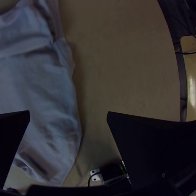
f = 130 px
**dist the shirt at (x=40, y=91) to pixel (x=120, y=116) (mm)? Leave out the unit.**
196

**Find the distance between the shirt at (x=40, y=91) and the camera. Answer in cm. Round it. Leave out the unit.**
23

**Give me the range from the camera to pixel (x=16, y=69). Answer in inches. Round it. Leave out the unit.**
8

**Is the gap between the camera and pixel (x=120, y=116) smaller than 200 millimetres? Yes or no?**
yes

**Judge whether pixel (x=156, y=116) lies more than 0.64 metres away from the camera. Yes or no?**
no

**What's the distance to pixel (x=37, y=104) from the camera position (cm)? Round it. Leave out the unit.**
24

